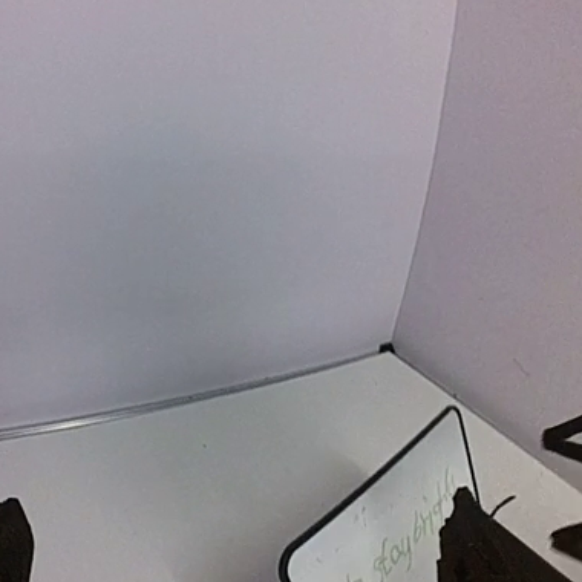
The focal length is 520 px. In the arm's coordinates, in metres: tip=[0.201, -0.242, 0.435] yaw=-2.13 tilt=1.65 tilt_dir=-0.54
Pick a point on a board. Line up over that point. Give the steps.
Board: pixel (405, 516)
Spot straight below the gripper: below the picture
Offset right in the picture: about 0.197 m
Offset up in the picture: about 0.255 m
Picture right, in the arm's axes = (cos(yaw), sin(yaw)) = (cos(-2.13), sin(-2.13)) = (-0.531, -0.848)
Picture up, in the arm's axes = (-sin(yaw), cos(yaw)) = (0.848, -0.531)
Move = offset right * picture right + offset up * picture up = 0.197 * (-0.531, -0.848) + 0.255 * (0.848, -0.531) = (0.112, -0.302) m
New position = tip + move = (0.201, -0.242) + (0.112, -0.302) = (0.313, -0.544) m
Length of the move = sqrt(0.112^2 + (-0.302)^2) = 0.322 m
Lined up before the move (within 0.02 m)? 0.322 >= 0.02, so no
